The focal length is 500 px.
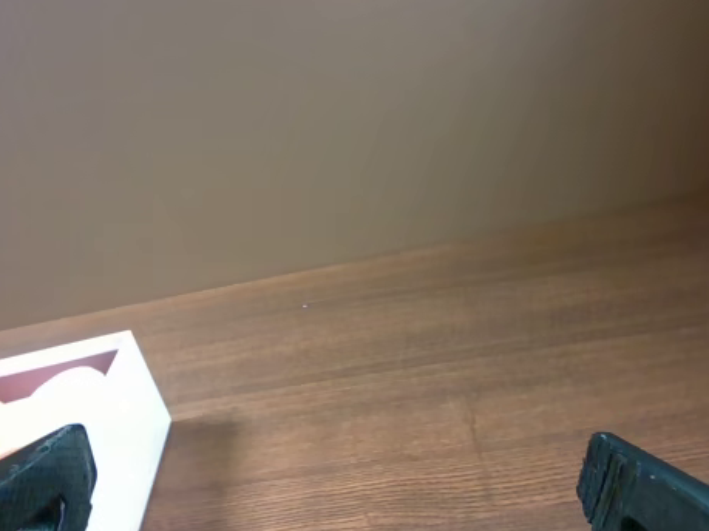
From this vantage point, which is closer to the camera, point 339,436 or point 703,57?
point 339,436

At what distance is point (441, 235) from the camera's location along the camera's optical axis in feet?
2.070

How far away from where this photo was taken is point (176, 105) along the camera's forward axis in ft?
1.771

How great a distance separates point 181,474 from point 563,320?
33.6cm

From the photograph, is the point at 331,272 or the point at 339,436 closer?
the point at 339,436

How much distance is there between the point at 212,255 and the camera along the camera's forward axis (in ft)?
2.042

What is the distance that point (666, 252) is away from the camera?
515 mm

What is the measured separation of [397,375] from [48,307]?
49.0cm

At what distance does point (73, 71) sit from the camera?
0.517m

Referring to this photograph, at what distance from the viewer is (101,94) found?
1.737 feet

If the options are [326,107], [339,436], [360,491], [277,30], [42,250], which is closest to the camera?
[360,491]

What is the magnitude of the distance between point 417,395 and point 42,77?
49.8 cm

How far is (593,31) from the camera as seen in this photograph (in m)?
0.534

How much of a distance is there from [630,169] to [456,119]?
227 mm

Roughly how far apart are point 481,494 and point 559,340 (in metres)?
0.168

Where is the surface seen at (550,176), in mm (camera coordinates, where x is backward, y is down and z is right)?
(-605, -107, 235)

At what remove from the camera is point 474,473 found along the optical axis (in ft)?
1.030

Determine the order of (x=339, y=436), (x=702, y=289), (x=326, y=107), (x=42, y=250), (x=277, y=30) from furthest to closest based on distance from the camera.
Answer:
(x=42, y=250) > (x=326, y=107) > (x=277, y=30) > (x=702, y=289) > (x=339, y=436)

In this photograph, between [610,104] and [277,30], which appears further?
[610,104]

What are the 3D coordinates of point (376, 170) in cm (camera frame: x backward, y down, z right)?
(-58.8, -11.1, 2.5)

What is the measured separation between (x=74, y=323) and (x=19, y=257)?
0.104 m

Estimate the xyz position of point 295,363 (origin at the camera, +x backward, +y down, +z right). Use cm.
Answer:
(-45.9, 9.0, -5.4)

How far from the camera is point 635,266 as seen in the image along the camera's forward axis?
501 mm
